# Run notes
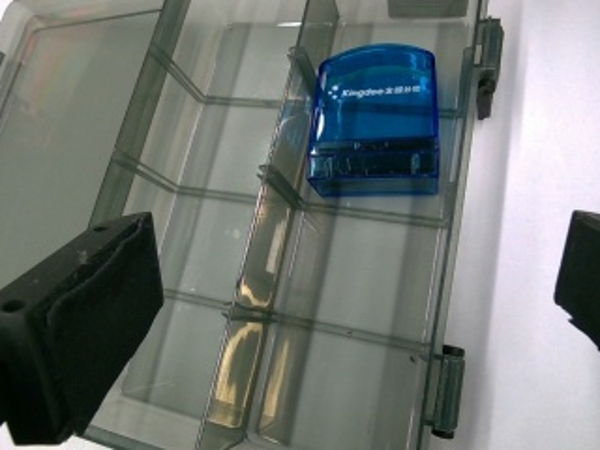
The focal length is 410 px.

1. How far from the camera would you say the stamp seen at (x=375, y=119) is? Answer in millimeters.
155 mm
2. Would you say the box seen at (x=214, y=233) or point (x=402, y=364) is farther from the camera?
the box seen at (x=214, y=233)
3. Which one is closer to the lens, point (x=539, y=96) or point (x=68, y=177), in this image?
point (x=539, y=96)
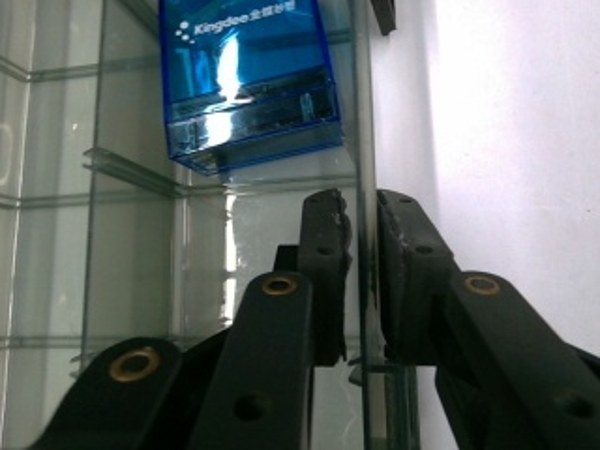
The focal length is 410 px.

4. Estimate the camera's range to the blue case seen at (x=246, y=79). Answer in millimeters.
114 mm
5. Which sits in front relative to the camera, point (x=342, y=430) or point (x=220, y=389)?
point (x=220, y=389)
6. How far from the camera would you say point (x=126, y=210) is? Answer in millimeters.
114 mm
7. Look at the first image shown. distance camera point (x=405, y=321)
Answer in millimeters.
154 mm
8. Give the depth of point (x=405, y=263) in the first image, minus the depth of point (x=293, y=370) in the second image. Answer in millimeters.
105 mm
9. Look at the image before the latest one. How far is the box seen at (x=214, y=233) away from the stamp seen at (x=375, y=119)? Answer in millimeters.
88 mm
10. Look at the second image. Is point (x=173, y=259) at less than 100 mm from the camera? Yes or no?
no
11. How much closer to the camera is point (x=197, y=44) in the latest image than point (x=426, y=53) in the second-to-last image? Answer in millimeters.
37 mm
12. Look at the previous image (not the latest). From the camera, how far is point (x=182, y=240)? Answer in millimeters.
191 mm
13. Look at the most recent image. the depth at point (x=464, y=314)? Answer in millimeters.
64 mm
